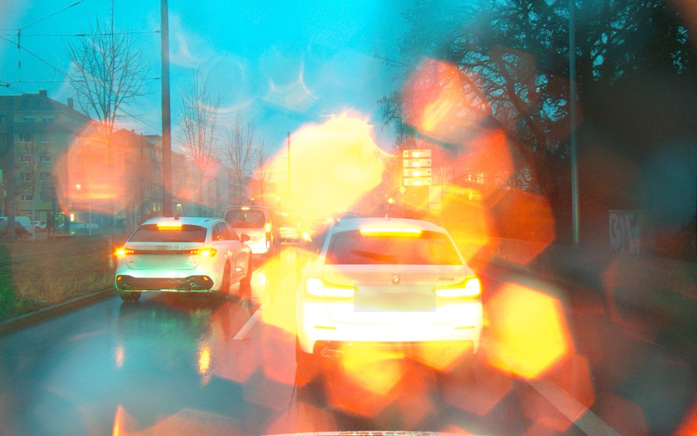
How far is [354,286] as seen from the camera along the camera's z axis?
5.16m

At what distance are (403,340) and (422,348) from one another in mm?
189

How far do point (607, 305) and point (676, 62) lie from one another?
4.00 meters

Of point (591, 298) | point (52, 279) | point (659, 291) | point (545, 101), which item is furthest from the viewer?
point (545, 101)

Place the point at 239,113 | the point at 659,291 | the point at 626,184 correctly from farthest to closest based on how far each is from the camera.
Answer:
1. the point at 239,113
2. the point at 626,184
3. the point at 659,291

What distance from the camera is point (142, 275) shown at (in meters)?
9.46

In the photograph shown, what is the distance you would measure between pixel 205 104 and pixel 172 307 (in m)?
16.7

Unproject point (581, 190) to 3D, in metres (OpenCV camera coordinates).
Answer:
(5.14, -0.52, 13.27)

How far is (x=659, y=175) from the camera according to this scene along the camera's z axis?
1007 cm

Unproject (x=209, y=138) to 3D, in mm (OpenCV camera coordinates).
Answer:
(-6326, -3135, 25603)

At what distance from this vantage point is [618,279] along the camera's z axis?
1000 cm

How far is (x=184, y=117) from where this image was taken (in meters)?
24.9

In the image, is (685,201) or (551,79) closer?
(685,201)

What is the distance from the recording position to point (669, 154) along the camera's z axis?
9.85m

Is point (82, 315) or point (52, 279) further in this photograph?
point (52, 279)

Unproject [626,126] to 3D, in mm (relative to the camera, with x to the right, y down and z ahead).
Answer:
(4683, -1434, 10080)

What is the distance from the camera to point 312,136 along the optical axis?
616 centimetres

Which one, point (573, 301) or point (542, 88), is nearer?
point (573, 301)

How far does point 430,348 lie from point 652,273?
543 centimetres

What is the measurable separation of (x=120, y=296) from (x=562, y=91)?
1183cm

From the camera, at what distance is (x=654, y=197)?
46.3 feet

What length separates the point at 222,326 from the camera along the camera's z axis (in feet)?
32.3

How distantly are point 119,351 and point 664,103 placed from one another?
9391mm
